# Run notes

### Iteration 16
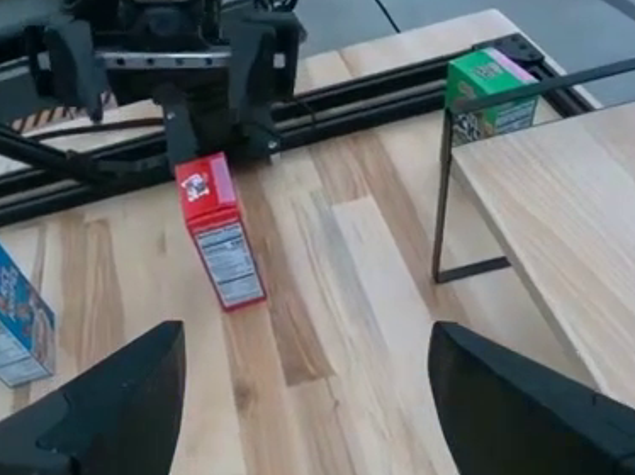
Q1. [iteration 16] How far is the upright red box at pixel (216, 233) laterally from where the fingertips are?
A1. 45 mm to the left.

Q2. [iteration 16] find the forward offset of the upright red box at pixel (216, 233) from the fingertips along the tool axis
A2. 311 mm.


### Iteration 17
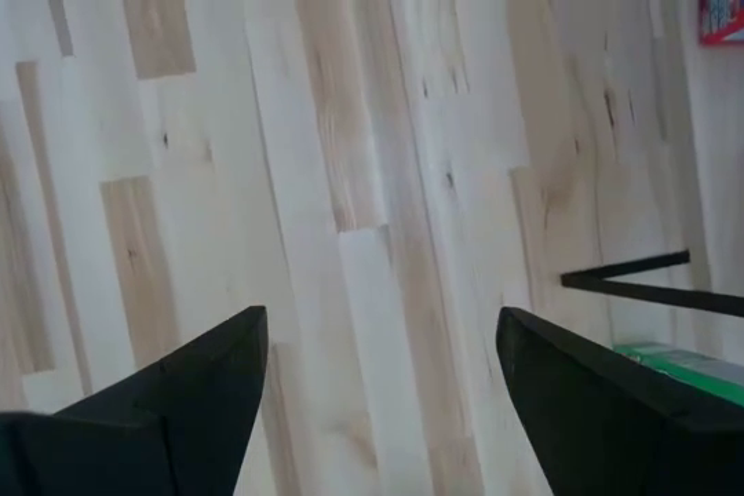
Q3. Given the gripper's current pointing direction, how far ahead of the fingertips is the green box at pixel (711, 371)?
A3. 171 mm.

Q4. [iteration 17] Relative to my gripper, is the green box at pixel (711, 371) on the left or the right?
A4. Right.


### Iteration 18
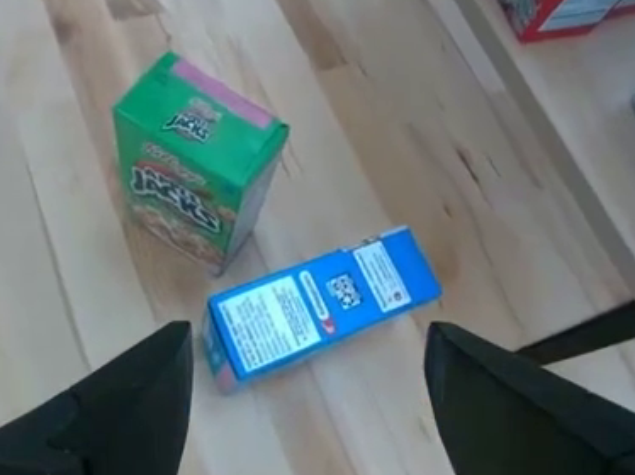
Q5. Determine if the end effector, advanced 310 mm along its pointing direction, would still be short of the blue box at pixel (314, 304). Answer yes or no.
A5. No.


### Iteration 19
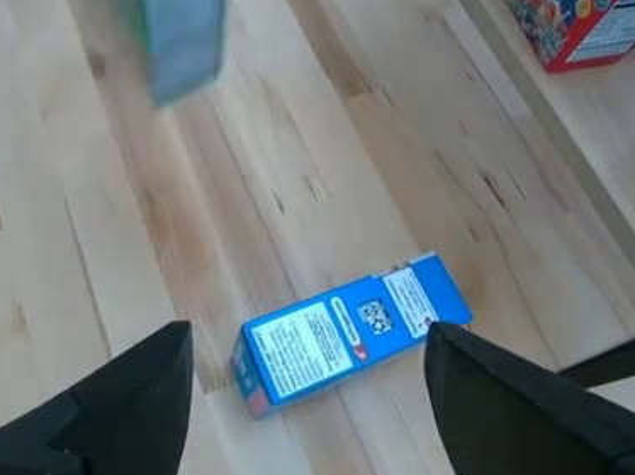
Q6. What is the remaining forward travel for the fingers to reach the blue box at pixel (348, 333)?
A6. 155 mm.


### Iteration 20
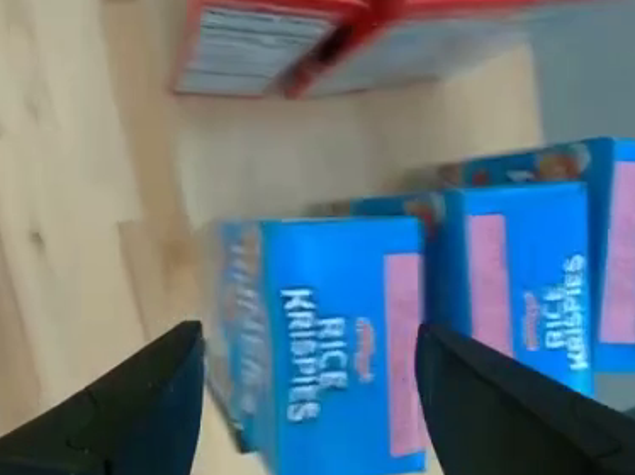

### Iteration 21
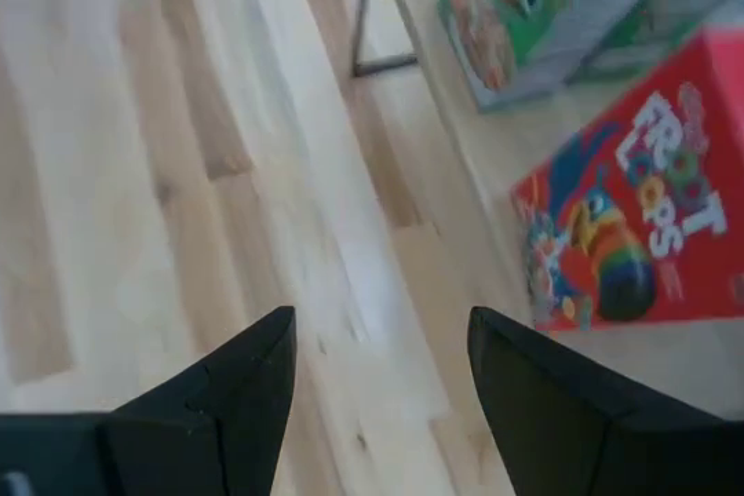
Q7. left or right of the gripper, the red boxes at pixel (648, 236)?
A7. Right.

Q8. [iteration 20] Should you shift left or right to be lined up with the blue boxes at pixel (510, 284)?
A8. Right.

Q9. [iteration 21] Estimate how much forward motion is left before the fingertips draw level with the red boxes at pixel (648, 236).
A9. 35 mm.

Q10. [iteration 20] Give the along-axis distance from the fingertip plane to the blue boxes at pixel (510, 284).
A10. 39 mm.

